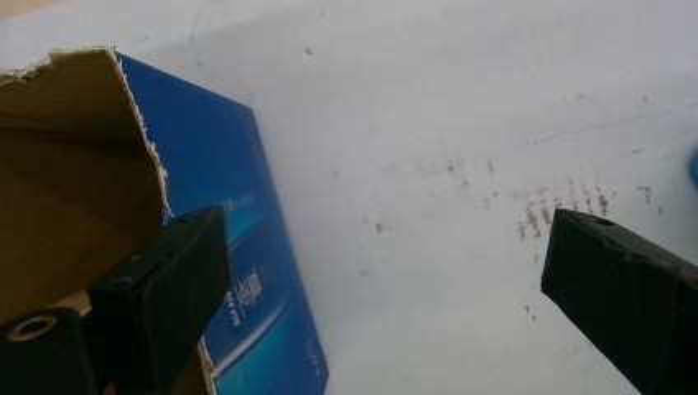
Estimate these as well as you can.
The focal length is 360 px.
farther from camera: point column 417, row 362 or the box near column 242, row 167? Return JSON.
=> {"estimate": "point column 417, row 362"}
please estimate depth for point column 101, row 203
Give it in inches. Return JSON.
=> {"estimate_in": 9.4}
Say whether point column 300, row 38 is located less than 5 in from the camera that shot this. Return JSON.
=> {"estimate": false}
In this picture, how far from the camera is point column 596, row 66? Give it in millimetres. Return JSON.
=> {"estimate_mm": 274}
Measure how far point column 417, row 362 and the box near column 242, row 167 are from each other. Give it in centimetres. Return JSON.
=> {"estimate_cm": 22.7}
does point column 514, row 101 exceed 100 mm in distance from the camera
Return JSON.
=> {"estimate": true}
